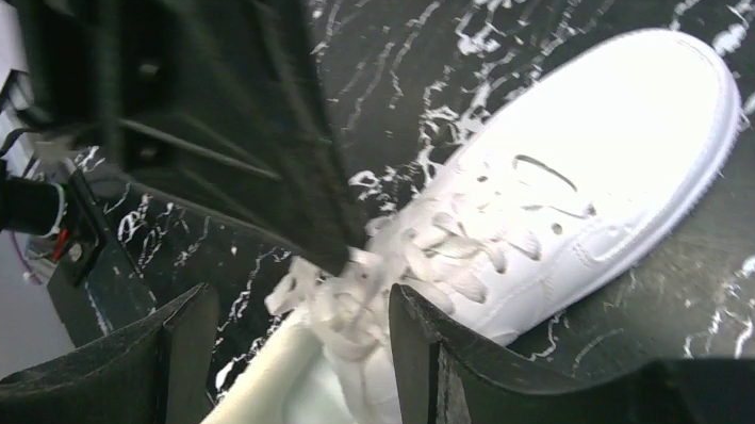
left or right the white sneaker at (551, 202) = right
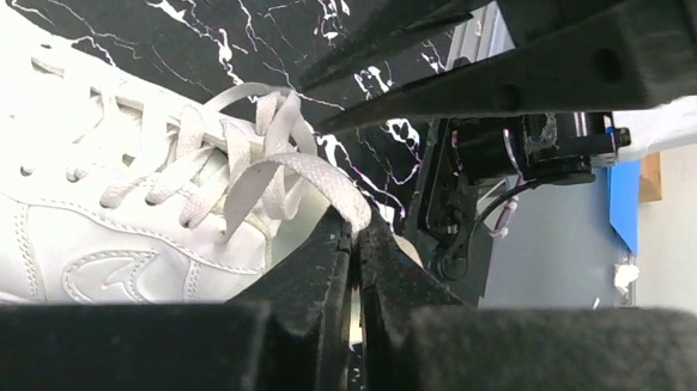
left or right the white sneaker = left
